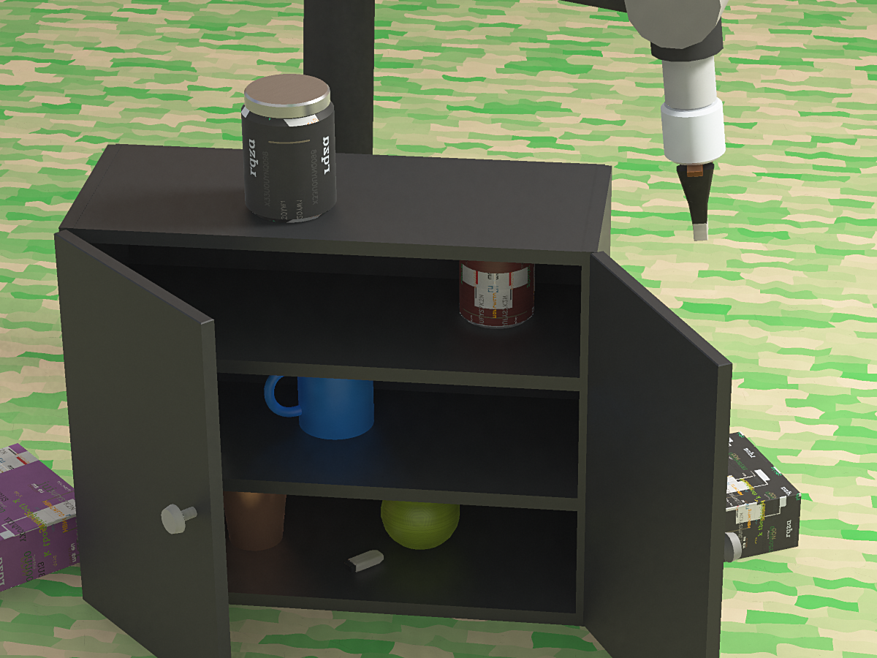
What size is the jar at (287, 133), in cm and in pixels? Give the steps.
Real size ≈ 14.1 cm
Edges: (286, 74), (290, 221)
Size in pixels = √((290 − 286)² + (221 − 74)²) = 147 px
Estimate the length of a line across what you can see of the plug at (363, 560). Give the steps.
Real size ≈ 4.1 cm
Edges: (345, 568), (381, 554)
Size in pixels = √((381 − 345)² + (568 − 554)²) = 39 px
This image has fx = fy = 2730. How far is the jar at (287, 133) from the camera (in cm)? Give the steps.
Depth = focal length × real size ÷ size in pixels = 2730 × 14.1 ÷ 147 = 261.9 cm
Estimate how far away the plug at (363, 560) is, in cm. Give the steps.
Depth = focal length × real size ÷ size in pixels = 2730 × 4.1 ÷ 39 = 287.0 cm
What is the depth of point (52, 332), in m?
3.30
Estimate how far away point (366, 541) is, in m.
2.83
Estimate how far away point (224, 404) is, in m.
2.83
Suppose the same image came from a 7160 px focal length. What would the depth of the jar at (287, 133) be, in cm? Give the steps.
Depth = focal length × real size ÷ size in pixels = 7160 × 14.1 ÷ 147 = 686.8 cm
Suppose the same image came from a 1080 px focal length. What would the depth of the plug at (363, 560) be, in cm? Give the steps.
Depth = focal length × real size ÷ size in pixels = 1080 × 4.1 ÷ 39 = 113.5 cm
